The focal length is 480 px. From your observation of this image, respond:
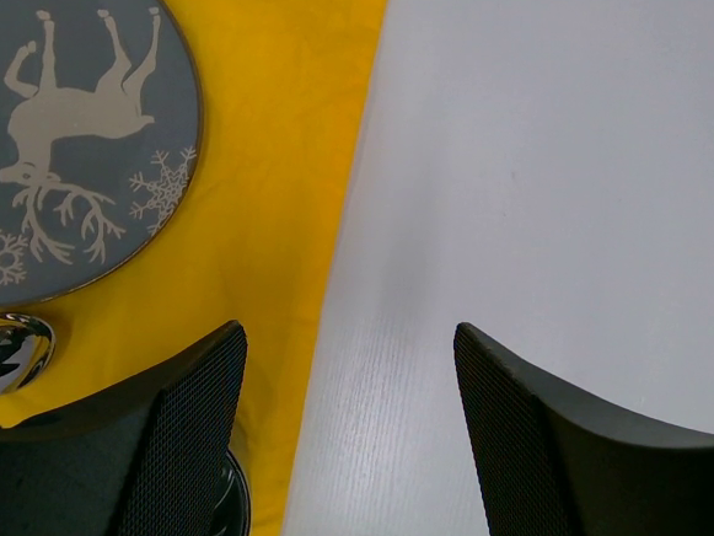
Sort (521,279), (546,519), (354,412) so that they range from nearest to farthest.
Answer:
(546,519), (354,412), (521,279)

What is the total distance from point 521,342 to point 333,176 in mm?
163

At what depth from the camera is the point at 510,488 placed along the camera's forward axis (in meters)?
0.096

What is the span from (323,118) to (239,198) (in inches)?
2.79

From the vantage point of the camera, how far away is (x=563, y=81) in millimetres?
339

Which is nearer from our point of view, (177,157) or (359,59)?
(177,157)

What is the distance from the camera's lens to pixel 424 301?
1.004 feet

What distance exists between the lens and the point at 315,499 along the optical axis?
28.3 centimetres

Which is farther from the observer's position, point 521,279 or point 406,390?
point 521,279

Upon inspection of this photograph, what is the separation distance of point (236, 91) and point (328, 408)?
0.197m

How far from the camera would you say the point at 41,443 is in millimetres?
57

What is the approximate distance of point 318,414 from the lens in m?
0.287

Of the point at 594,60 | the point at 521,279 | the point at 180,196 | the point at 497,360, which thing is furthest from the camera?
the point at 594,60

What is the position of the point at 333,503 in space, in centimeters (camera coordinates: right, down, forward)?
(-1.4, 14.1, 28.5)

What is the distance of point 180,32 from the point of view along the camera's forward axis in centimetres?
27.1

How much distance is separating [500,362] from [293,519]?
22.4 centimetres

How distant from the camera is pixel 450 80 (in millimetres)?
321

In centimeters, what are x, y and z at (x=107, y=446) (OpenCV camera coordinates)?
(-3.6, 2.6, 6.8)

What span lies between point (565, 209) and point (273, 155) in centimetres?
20.0

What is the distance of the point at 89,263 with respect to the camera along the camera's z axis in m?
0.256

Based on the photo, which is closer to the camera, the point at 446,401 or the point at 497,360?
the point at 497,360

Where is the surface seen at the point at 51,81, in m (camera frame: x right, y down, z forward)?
(-0.171, -0.104, 0.267)

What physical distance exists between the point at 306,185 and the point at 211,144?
59 mm
